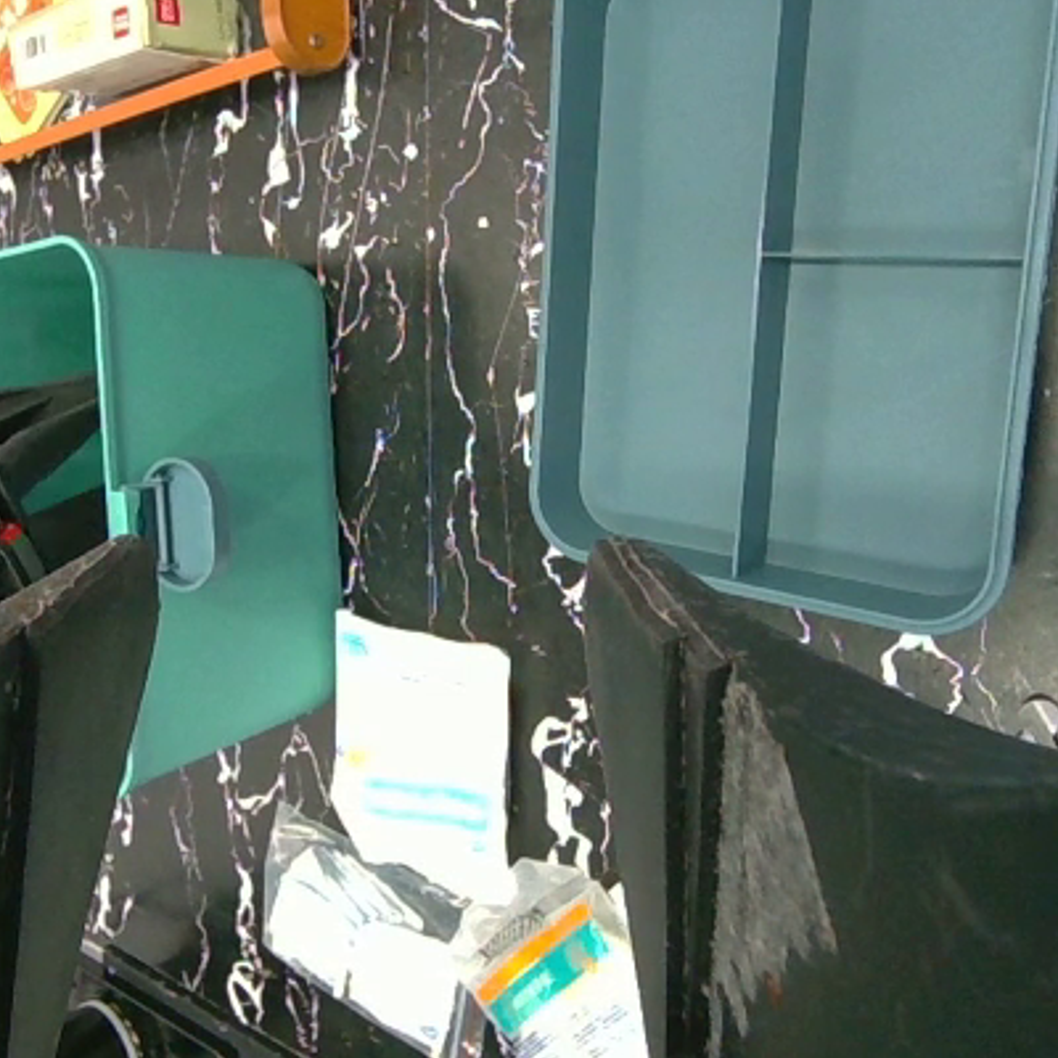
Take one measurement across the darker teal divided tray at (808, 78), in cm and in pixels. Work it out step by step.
Physical size ≈ 15.6 cm
Opposite edges: (551, 189), (1045, 246)
Size in pixels = √((1045 − 551)² + (246 − 189)²) = 497 px
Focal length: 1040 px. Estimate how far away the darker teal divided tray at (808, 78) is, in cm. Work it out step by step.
Depth = focal length × physical size ÷ size in pixels = 1040 × 15.6 ÷ 497 = 32.6 cm
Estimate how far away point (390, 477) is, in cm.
45.8
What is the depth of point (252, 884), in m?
0.543
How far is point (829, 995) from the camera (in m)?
0.069
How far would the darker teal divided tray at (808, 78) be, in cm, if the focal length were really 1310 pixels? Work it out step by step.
Depth = focal length × physical size ÷ size in pixels = 1310 × 15.6 ÷ 497 = 41.1 cm
